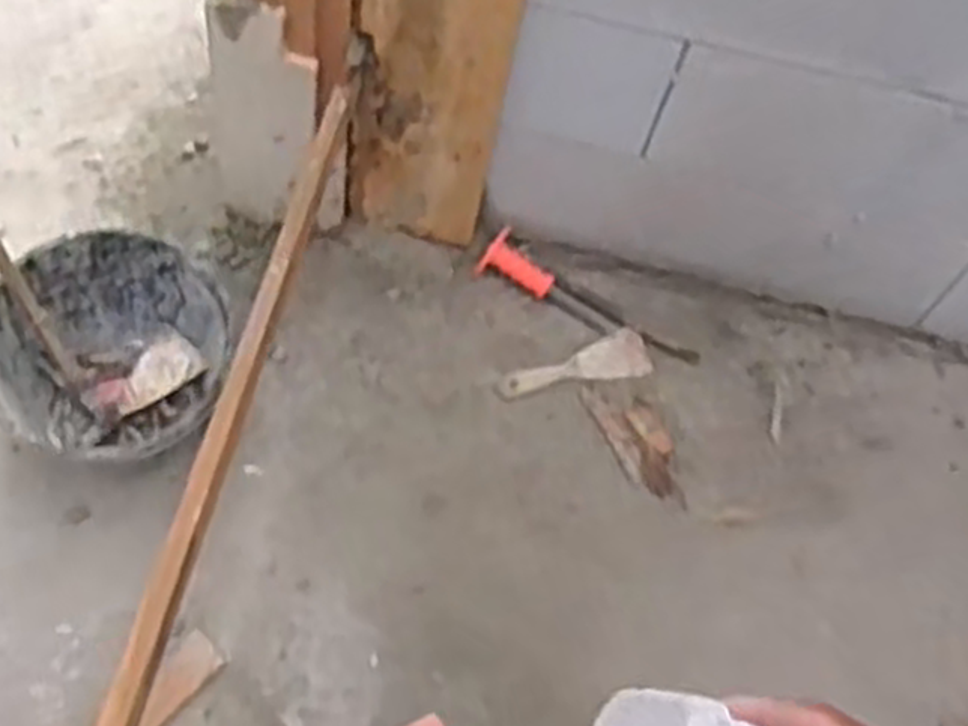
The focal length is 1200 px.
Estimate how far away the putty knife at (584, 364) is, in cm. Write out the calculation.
Edge pixels: (496, 383), (650, 357)
Real size across the line of sight: about 20.2 cm
Apparent size = sqrt((650 - 496)^2 + (383 - 357)^2) = 156 px
Distance = focal length * real size / apparent size = 1200 * 20.2 / 156 = 155.4 cm
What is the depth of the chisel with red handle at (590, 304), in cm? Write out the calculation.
Edge pixels: (480, 253), (698, 353)
Real size across the line of sight: about 31.6 cm
Apparent size = sqrt((698 - 480)^2 + (353 - 253)^2) = 240 px
Distance = focal length * real size / apparent size = 1200 * 31.6 / 240 = 158.0 cm
